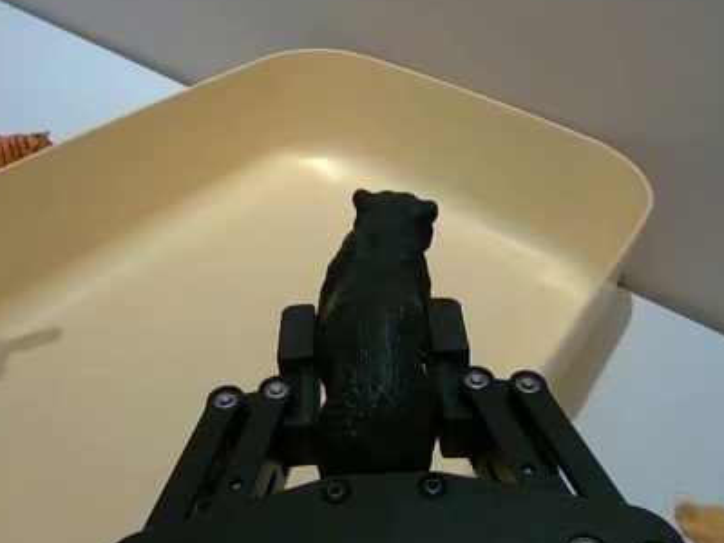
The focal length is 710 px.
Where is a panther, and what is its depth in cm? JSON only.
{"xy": [379, 286], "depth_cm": 16.3}
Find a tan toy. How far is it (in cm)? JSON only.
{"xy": [719, 538], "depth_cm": 22.3}
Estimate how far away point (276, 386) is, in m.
0.148
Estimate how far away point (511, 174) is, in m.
0.418
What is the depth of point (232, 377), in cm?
34.2
